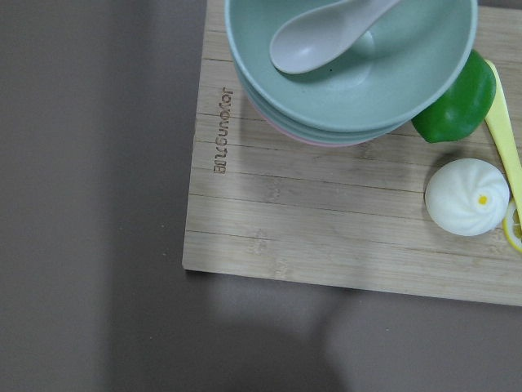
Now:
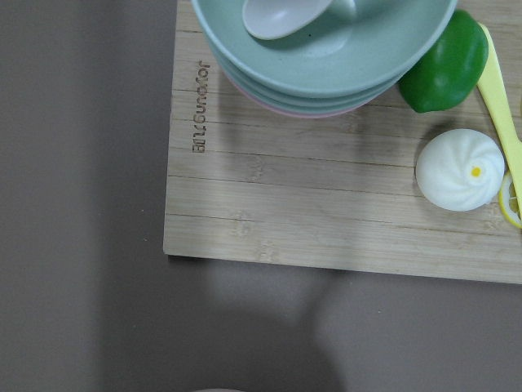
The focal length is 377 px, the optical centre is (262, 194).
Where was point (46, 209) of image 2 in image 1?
[70, 222]
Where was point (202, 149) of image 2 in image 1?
[223, 169]
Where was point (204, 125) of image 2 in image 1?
[225, 147]
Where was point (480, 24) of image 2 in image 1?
[488, 61]
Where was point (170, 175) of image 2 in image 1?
[191, 193]
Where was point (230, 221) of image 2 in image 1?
[247, 239]
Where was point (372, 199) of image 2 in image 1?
[383, 222]
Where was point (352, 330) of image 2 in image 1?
[361, 347]
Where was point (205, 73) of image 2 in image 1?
[228, 98]
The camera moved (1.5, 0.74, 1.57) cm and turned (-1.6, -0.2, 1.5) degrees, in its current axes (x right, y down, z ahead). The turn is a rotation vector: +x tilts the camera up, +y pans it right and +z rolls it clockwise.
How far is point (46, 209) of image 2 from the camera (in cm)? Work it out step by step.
Same point in image 1: (70, 222)
Lens distortion: small
Corrected for the turn = (70, 222) rotated by (1.6, 0.2, -1.5) degrees = (73, 216)
Parallax in x = 73 - 46 = 27 px
Pixels from centre = 73 - 262 = -189 px
Depth = (focal length × move right - pixels from centre × move ahead) / parallax = (377 × 1.5 - (-189) × 1.57) / 27 = (565.5 - (-296.73)) / 27 = 862.23 / 27 = 31.9 cm
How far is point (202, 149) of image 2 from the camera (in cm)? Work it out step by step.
Same point in image 1: (223, 169)
Lens distortion: small
Corrected for the turn = (223, 169) rotated by (1.6, 0.2, -1.5) degrees = (223, 159)
Parallax in x = 223 - 202 = 21 px
Pixels from centre = 223 - 262 = -39 px
Depth = (focal length × move right - pixels from centre × move ahead) / parallax = (377 × 1.5 - (-39) × 1.57) / 21 = (565.5 - (-61.23)) / 21 = 626.73 / 21 = 29.8 cm
